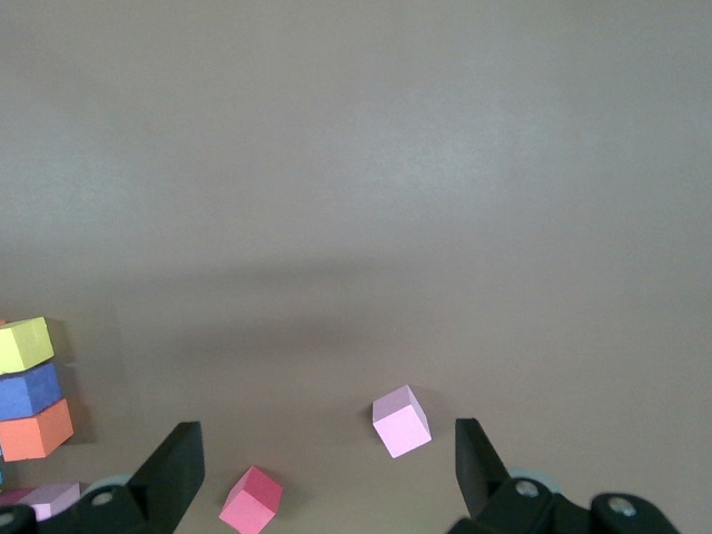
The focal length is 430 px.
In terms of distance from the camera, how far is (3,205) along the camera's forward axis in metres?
0.612

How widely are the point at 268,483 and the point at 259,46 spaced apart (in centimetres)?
62.8

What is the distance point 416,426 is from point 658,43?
0.594 meters

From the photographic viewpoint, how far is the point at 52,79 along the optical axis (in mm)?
585

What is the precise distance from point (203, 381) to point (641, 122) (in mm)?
714

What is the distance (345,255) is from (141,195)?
30.0cm

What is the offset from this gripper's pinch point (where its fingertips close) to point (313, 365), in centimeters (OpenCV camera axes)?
(-5.6, 8.2, 47.0)

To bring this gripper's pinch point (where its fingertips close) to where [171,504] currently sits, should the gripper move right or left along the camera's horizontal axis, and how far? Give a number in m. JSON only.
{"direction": "left", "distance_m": 0.044}

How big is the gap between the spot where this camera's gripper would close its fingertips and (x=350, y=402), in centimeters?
49.7

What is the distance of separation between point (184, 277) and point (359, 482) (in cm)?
40.8

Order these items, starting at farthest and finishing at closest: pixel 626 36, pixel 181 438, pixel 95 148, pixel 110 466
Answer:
pixel 110 466, pixel 95 148, pixel 626 36, pixel 181 438

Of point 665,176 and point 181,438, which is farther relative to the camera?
point 665,176

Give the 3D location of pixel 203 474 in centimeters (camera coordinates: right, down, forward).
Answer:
(-5.7, 7.5, 15.6)

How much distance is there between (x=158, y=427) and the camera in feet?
2.155

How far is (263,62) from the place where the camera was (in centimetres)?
57.3

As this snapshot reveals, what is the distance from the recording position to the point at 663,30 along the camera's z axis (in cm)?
55.1

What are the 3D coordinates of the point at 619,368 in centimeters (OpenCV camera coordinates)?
(37.9, 14.6, 62.2)

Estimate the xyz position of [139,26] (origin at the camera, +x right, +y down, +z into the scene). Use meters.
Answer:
(-0.293, -0.325, 0.570)

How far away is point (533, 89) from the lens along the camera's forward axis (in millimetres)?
568

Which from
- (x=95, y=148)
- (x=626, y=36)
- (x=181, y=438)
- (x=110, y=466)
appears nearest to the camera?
(x=181, y=438)

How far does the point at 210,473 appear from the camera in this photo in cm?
66.5

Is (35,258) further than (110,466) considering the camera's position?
No

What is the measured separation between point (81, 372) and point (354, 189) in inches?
19.49

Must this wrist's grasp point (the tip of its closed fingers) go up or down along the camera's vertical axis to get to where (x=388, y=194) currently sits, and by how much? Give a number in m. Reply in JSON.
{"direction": "up", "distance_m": 0.163}

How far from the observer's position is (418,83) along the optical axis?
571 mm

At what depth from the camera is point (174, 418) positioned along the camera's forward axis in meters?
0.653

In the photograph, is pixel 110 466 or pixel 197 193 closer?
pixel 197 193
